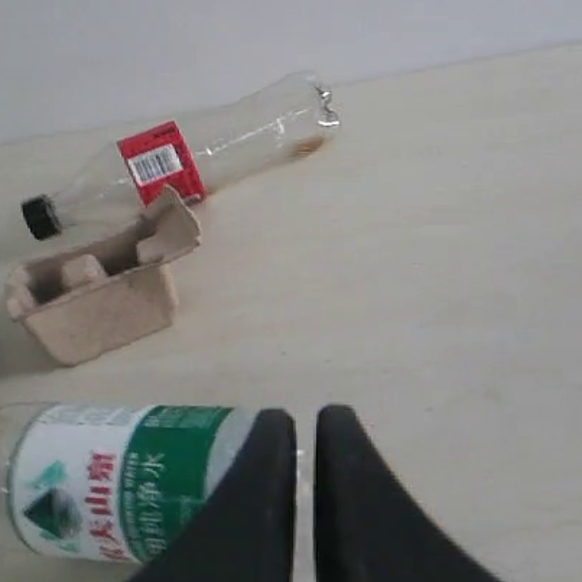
Operator: Quick check: fingertips to the green-label bottle at x=85, y=493, along the approach axis, how far? No need to be exact. Tell me briefly.
Robot: 132 millimeters in the pointing direction.
Operator: The green-label bottle at x=85, y=493, relative to the gripper: left side or right side? Tell me briefly.
Robot: left
Operator: Per the end effector's camera, does it need to go up or down to point at the green-label bottle at x=85, y=493? Tell me briefly.
Robot: Down.
